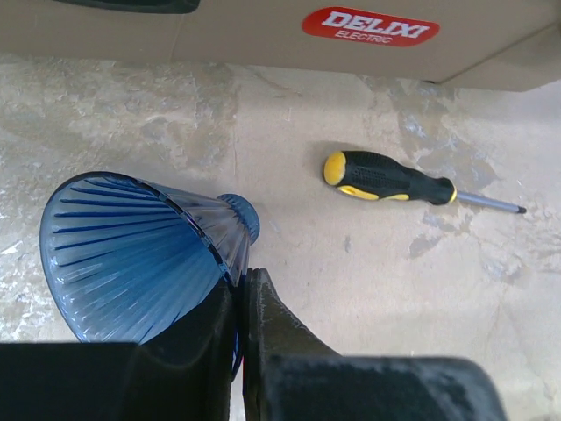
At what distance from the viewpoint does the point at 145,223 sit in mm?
157

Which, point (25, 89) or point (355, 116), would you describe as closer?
point (25, 89)

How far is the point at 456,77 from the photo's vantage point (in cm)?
28.0

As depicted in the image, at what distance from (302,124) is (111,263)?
14.8cm

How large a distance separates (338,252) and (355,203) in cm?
3.6

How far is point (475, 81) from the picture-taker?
290 mm

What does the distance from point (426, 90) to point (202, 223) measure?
240 millimetres

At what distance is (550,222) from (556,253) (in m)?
0.028

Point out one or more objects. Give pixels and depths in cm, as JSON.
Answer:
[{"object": "blue ribbed cone dripper", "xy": [127, 254], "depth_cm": 15.7}]

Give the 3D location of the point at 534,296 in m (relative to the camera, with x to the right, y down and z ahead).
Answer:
(0.214, 0.072, 0.321)

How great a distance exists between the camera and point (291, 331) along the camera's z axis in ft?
0.279

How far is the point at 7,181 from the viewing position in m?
0.177

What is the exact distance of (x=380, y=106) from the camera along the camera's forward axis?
10.90 inches

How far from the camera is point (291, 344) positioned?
0.077 m

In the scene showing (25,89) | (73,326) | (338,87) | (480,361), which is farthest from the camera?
(480,361)

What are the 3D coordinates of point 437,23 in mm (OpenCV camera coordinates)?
(81, -96, 195)

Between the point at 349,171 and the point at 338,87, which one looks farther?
the point at 338,87

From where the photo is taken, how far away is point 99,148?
19.5 cm
